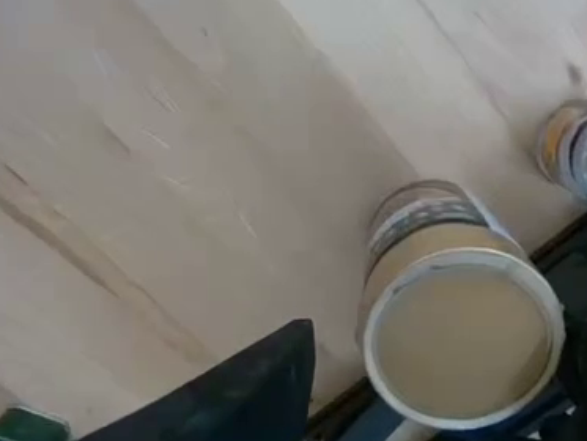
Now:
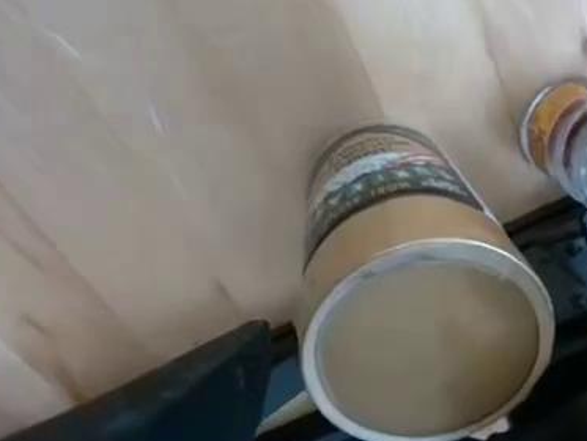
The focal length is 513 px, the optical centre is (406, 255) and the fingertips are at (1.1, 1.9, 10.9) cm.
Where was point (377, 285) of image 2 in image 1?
[406, 296]
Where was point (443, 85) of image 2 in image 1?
[457, 138]
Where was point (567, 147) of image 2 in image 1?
[570, 161]
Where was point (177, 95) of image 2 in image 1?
[256, 198]
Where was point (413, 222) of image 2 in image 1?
[425, 245]
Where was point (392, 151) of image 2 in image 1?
[417, 200]
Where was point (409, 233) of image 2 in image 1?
[422, 253]
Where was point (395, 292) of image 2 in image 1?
[421, 298]
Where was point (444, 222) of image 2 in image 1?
[450, 240]
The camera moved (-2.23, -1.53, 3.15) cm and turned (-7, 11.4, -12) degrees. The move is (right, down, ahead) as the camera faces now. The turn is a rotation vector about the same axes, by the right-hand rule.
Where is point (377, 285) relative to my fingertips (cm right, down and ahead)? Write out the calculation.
Match in image 1: (406, 296)
Lens distortion: small
Without the rotation = (406, 296) rotated by (7, -11.4, 12) degrees = (301, 222)
Parallax in x = 301 − 377 = -76 px
Pixels from centre = 301 − 406 = -105 px
Depth = (focal length × move right − pixels from centre × move ahead) / parallax = (513 × (-2.23) − (-105) × 3.15) / (-76) = (-1143.99 − (-330.75)) / (-76) = -813.24 / (-76) = 10.7 cm
Right of the camera = (x − centre x) × depth / focal length = (377 − 406) × 10.7 / 513 = -0.6 cm
Down from the camera = (y − centre y) × depth / focal length = (285 − 255) × 10.7 / 513 = 0.6 cm
From the fingertips = (right, down, depth) − fingertips = (-0.6, 0.6, 10.7) − (1.1, 1.9, 10.9) = (-1.7, -1.3, -0.2) cm
Between the fingers? maybe
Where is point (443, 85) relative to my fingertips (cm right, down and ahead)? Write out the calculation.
Match in image 1: (457, 138)
Lens distortion: small
Without the rotation = (457, 138) rotated by (7, -11.4, 12) degrees = (386, 74)
Parallax in x = 386 − 443 = -57 px
Pixels from centre = 386 − 406 = -20 px
Depth = (focal length × move right − pixels from centre × move ahead) / parallax = (513 × (-2.23) − (-20) × 3.15) / (-57) = (-1143.99 − (-63)) / (-57) = -1080.99 / (-57) = 19.0 cm
Right of the camera = (x − centre x) × depth / focal length = (443 − 406) × 19.0 / 513 = 1.4 cm
Down from the camera = (y − centre y) × depth / focal length = (85 − 255) × 19.0 / 513 = -6.3 cm
From the fingertips = (right, down, depth) − fingertips = (1.4, -6.3, 19.0) − (1.1, 1.9, 10.9) = (0.3, -8.2, 8.1) cm
Between the fingers? no
